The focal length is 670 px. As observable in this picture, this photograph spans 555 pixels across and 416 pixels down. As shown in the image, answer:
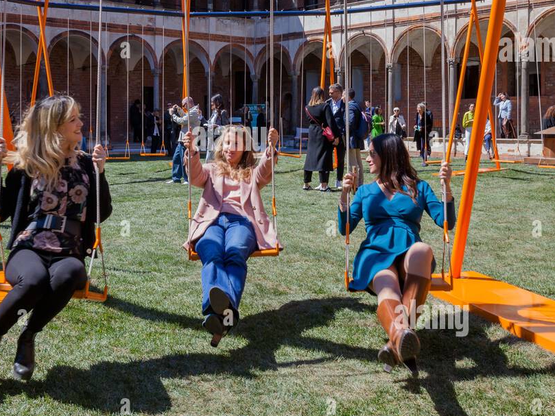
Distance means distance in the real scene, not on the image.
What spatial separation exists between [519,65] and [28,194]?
70.2 ft

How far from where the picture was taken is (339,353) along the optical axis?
3895 mm

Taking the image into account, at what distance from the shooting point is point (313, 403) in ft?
10.6

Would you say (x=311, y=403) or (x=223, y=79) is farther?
(x=223, y=79)

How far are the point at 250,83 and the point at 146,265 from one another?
91.2 feet

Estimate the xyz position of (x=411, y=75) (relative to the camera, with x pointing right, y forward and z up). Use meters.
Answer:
(5.51, 27.84, 5.45)

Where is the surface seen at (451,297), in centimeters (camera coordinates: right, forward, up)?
(122, 488, -63)

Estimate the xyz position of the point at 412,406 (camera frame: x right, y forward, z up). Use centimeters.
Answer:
(63, 324, -92)

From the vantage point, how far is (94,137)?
2693 cm

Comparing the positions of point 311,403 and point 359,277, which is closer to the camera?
point 311,403

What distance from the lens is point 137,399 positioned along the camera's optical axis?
3207 millimetres

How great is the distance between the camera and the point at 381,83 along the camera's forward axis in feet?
94.8

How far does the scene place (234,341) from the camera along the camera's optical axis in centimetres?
404

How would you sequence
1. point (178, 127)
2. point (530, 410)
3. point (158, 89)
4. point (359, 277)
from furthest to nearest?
point (158, 89), point (178, 127), point (359, 277), point (530, 410)

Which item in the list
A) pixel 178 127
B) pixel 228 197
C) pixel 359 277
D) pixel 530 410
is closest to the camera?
pixel 530 410

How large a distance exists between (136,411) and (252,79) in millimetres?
29646

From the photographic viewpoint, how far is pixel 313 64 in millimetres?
32041

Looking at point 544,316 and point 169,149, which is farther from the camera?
point 169,149

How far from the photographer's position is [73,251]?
11.6 feet

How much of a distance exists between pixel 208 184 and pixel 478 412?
7.61 ft

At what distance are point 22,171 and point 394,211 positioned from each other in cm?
212

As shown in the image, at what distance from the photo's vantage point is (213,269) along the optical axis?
156 inches

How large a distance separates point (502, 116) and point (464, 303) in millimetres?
17666
